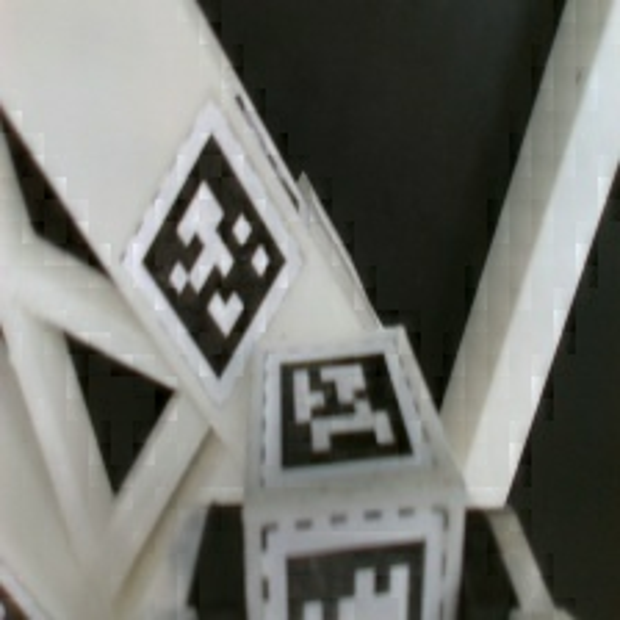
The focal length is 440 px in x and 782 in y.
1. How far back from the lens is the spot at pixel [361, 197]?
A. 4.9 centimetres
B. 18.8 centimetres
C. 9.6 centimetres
B.
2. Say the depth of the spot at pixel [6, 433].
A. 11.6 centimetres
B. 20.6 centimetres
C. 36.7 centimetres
A.
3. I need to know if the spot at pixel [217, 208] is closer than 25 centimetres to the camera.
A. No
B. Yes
B.
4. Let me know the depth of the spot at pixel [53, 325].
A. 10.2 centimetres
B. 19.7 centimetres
A.
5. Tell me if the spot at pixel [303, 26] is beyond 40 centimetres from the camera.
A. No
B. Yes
A.
